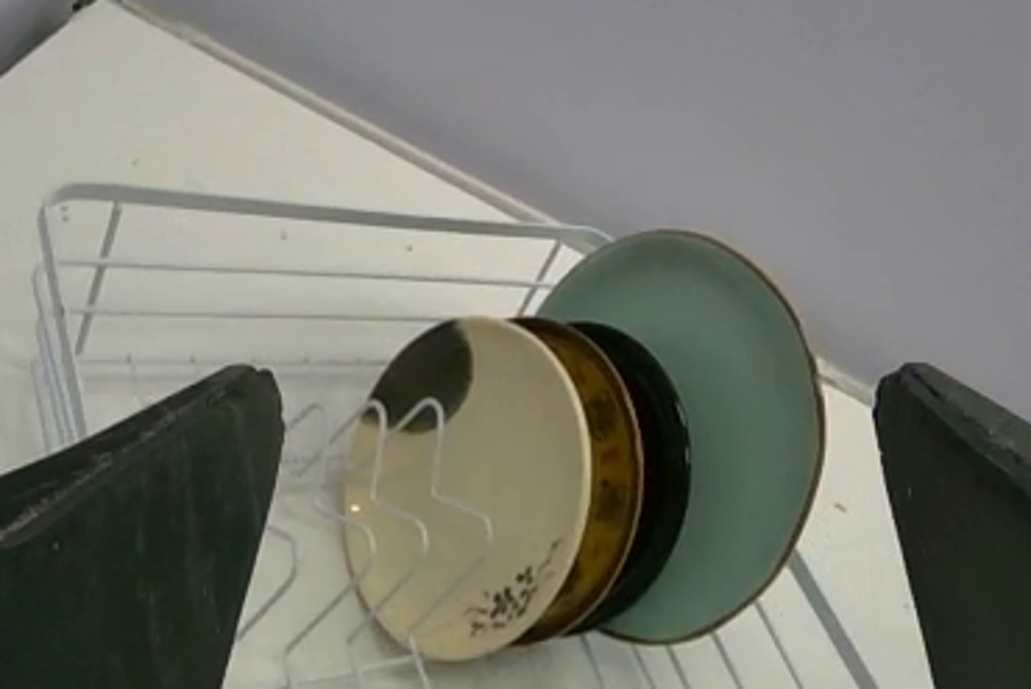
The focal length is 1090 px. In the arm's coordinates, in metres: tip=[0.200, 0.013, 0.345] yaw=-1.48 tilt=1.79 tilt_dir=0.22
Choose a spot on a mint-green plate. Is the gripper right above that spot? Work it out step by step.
Mint-green plate: at (678, 291)
Spot straight below the gripper: below the picture
Error right in the picture ≈ 0.142 m
Error up in the picture ≈ 0.312 m
Picture right, in the arm's axes = (cos(yaw), sin(yaw)) = (cos(-1.48), sin(-1.48)) = (0.091, -0.996)
Picture up, in the arm's axes = (-sin(yaw), cos(yaw)) = (0.996, 0.091)
Move = error right · picture right + error up · picture up = 0.142 · (0.091, -0.996) + 0.312 · (0.996, 0.091) = (0.324, -0.113) m
Target = tip + move = (0.200, 0.013) + (0.324, -0.113) = (0.524, -0.100) m
Distance to move = √(0.324² + (-0.113)²) = 0.343 m
Lined up (within 0.02 m)? 0.343 ≥ 0.02, so no
